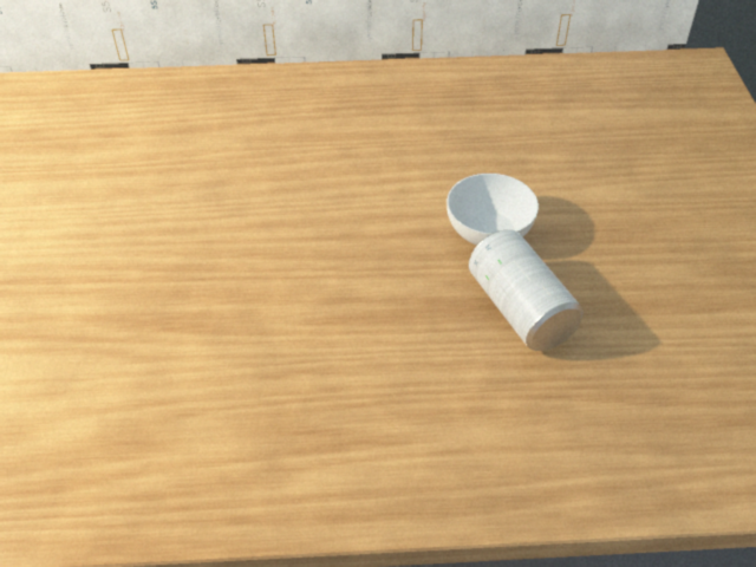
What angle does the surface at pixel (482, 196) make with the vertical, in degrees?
35
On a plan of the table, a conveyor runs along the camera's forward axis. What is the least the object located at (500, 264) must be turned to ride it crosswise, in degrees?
64
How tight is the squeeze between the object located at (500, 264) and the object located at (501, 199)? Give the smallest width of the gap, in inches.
0.2
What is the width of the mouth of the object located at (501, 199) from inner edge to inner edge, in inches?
3.9
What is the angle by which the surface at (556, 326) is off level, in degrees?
90
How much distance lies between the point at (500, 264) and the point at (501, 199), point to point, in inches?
6.0
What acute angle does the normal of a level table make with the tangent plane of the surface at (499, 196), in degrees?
33
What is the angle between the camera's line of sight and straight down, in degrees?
43
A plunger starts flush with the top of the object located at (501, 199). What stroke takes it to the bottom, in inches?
1.6
